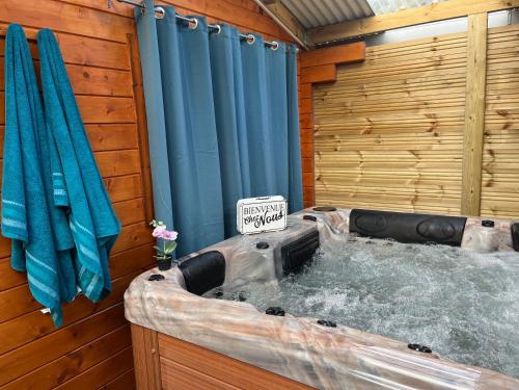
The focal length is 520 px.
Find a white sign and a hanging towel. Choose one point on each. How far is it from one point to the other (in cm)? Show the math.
White sign: at (261, 214), depth ≈ 244.7 cm
Hanging towel: at (77, 175), depth ≈ 183.8 cm
Offset in the image plane ≈ 66.9 cm
Depth offset = 244.7 − 183.8 = 60.9 cm
Straight-line distance = √(offset in the image plane² + depth offset²) = √(66.9² + 60.9²) = 90.5 cm
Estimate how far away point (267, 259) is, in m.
2.297
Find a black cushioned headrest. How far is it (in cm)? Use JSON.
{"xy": [408, 227], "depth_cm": 260.7}
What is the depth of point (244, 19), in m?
2.674
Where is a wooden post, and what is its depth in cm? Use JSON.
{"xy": [473, 114], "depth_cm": 271.5}
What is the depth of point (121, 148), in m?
2.126
